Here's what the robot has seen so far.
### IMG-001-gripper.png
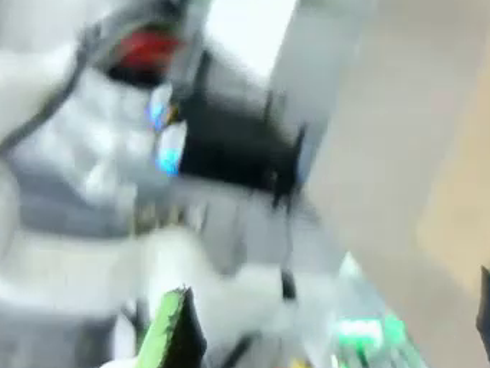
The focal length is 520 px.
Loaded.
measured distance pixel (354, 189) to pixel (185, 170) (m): 1.65
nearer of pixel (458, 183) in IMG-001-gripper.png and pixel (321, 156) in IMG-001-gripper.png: pixel (458, 183) in IMG-001-gripper.png
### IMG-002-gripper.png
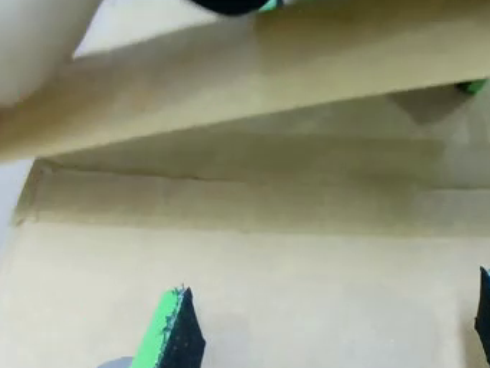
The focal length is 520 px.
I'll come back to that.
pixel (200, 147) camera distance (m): 0.22
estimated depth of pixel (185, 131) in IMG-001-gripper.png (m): 2.32
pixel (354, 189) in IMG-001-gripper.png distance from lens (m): 0.77
